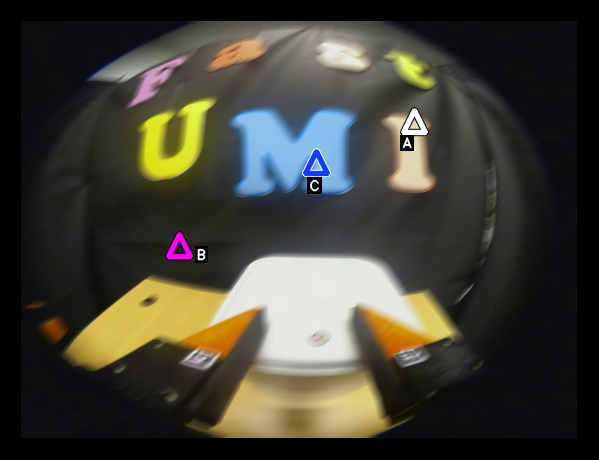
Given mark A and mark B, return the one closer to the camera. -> Mark A.
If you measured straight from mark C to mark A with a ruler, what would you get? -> 39.2 centimetres.
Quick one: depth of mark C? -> 48.3 centimetres.
